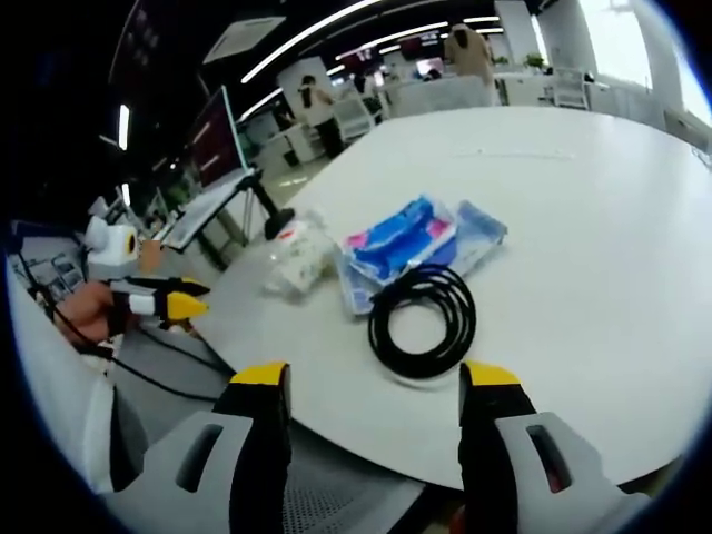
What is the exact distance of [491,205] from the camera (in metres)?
0.319

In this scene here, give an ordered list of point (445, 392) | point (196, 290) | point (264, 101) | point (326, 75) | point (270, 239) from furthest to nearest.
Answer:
point (264, 101), point (326, 75), point (270, 239), point (196, 290), point (445, 392)

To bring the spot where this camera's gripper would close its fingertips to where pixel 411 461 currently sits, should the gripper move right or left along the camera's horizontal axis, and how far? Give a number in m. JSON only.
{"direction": "right", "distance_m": 0.025}

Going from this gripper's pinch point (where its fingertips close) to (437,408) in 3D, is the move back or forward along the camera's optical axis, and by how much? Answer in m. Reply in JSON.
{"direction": "forward", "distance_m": 0.037}

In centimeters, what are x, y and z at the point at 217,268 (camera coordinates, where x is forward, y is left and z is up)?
(157.0, 114.5, -5.5)

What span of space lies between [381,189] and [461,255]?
273 millimetres

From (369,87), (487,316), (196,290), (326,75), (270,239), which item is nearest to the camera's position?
(487,316)

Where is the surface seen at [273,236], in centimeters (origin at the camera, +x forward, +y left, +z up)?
(50.0, 20.7, 5.6)

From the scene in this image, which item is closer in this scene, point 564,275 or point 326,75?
point 564,275

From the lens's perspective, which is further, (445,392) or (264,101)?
(264,101)

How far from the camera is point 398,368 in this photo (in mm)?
198

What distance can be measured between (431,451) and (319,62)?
16.317 feet

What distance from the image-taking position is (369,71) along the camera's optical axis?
2.780 m

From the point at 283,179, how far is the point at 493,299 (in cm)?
431.1

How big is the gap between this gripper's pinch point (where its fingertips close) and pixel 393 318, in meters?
0.122

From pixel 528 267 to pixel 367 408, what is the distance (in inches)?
8.90

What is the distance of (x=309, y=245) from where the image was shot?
306 millimetres

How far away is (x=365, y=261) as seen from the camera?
0.282 m

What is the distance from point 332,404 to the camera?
0.200 metres

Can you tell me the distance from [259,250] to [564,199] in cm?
60.0

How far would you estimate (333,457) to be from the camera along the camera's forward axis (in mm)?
158

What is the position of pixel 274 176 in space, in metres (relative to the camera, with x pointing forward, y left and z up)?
(4.459, 1.913, 1.784)

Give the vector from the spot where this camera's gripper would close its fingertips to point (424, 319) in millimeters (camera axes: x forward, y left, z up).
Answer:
(105, -49, -5)

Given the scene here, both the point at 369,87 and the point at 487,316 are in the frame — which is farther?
the point at 369,87

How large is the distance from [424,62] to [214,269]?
356.6 cm

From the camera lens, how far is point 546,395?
12.8cm

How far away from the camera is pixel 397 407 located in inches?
7.01
